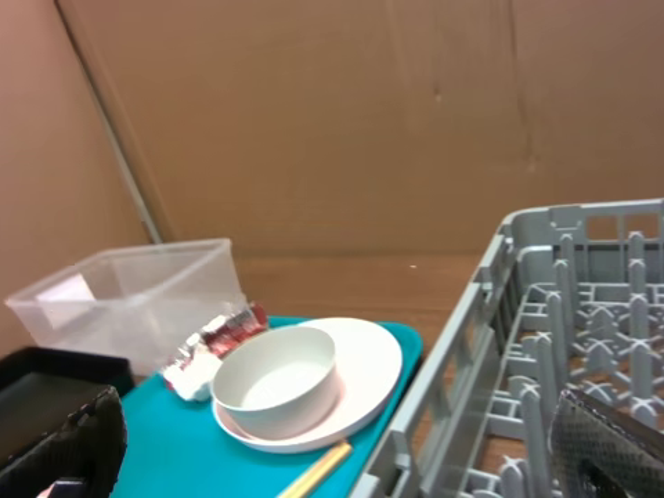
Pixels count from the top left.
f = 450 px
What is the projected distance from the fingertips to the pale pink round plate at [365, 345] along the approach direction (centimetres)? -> Close to 30.8 centimetres.
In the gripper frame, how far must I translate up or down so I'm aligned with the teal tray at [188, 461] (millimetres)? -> Move the gripper 263 millimetres down.
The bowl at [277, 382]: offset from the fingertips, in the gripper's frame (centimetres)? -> You'd move 6.1 centimetres left, 24.0 centimetres down and 28.2 centimetres forward.
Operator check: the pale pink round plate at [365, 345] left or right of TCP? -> I'd say right.
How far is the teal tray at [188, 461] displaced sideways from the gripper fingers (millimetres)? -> 131 millimetres left, approximately.
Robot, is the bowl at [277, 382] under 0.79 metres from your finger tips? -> yes
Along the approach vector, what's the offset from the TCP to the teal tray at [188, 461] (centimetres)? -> I'd say 20.6 centimetres.
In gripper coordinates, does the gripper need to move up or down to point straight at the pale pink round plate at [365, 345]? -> Move down.
